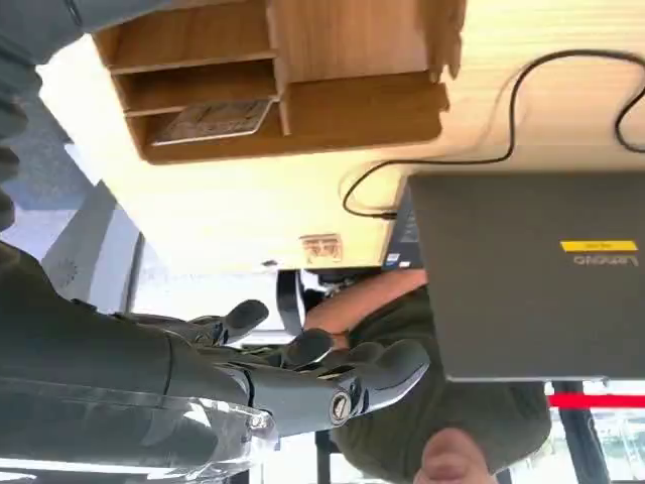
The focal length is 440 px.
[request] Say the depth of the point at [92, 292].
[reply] 48.9 in.
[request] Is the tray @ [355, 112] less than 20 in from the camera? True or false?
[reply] True.
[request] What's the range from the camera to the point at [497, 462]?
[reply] 33.5 in.
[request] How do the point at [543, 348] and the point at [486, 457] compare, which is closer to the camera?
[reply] The point at [543, 348].
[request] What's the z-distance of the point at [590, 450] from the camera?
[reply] 110.9 in.
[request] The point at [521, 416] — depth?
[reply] 34.9 in.
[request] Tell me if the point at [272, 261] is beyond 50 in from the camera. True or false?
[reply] False.
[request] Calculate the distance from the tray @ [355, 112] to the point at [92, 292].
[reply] 47.5 in.
